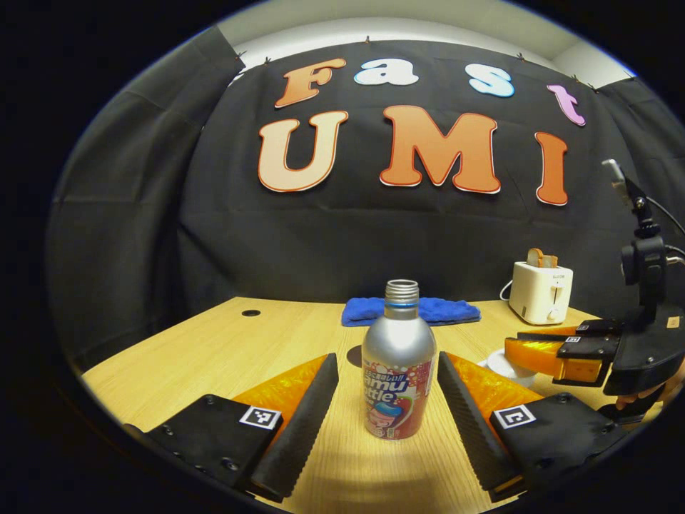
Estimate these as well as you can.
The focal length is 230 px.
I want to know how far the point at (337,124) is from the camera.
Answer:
About 56.2 cm.
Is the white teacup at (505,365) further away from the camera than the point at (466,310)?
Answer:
nope
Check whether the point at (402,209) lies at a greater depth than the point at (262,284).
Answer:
nope
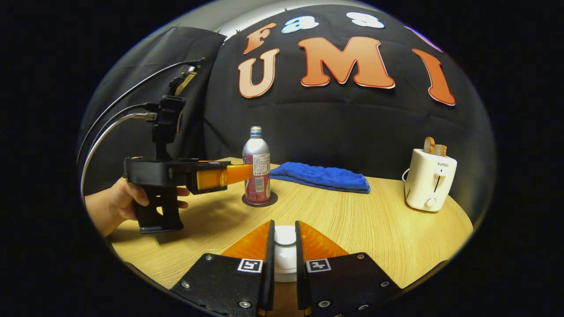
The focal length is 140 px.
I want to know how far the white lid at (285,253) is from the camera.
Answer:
About 9.8 cm.
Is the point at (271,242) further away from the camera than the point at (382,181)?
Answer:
nope
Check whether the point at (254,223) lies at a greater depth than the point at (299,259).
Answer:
yep
